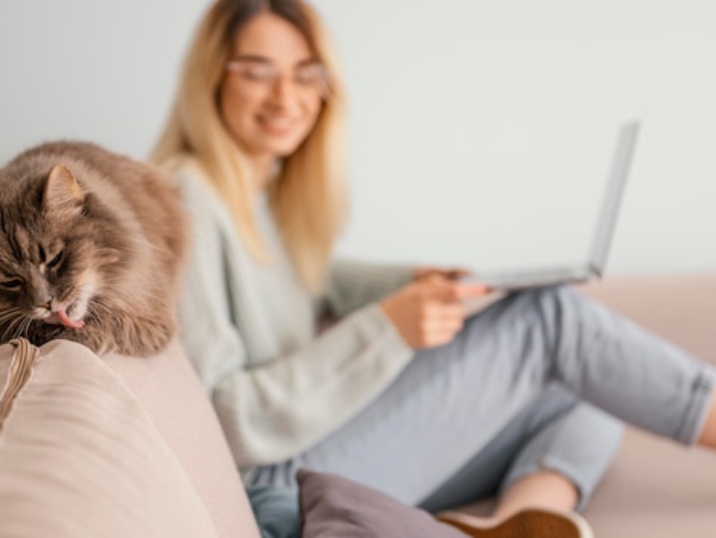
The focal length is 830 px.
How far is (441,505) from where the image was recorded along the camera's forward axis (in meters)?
1.49

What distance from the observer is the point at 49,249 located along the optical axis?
880 mm

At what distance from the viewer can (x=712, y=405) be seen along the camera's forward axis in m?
1.31

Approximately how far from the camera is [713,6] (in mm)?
2023

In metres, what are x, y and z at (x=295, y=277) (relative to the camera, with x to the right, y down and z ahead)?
(-0.13, 0.02, 1.66)

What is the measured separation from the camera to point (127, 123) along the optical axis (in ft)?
5.35

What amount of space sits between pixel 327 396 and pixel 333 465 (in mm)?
108

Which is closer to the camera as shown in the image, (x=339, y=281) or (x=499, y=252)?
(x=339, y=281)

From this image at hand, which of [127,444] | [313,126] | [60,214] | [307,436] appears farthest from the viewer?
[313,126]

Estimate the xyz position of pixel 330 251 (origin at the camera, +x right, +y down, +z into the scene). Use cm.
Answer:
(-6, -4, 172)

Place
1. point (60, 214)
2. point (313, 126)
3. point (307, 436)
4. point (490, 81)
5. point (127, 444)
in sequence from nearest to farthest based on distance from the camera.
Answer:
point (127, 444) → point (60, 214) → point (307, 436) → point (313, 126) → point (490, 81)

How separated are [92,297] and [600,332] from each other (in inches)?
32.9

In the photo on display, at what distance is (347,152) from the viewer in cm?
171

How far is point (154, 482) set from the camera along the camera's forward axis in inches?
25.4

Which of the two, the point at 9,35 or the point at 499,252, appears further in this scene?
the point at 499,252

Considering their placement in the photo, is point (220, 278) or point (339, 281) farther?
point (339, 281)

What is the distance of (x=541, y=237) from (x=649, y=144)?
35 centimetres

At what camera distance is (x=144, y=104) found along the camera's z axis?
1.64m

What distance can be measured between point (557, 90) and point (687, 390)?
38.0 inches

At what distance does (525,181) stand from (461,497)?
2.96 ft

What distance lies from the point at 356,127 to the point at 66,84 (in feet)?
2.29

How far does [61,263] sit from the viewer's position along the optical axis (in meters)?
0.89

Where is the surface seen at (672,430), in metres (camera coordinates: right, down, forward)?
(0.50, 0.26, 1.33)
